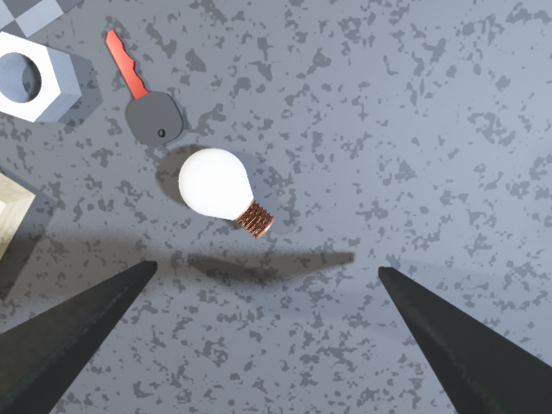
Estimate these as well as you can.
Please report the distance between the lens and the bulb located at (222,190). I need it in inches. 5.9 inches
Depth to the key located at (147,103), please. I need it in inches. 6.6 inches
Work out how far the nut located at (54,80) is from the camera's viewpoint. I need it in inches. 6.0 inches
hey which is further back, pixel (504,100) or pixel (417,372) pixel (417,372)
Estimate the distance from the camera to pixel (246,297). I need it in inches. 7.6 inches
How far into the scene is pixel (542,322), counting from the camera (inches)? 7.6 inches
Distance of the key located at (147,103) relative to the nut located at (54,80) (inches)? 1.5 inches
Pixel (324,355) — depth (inches)? 7.9 inches
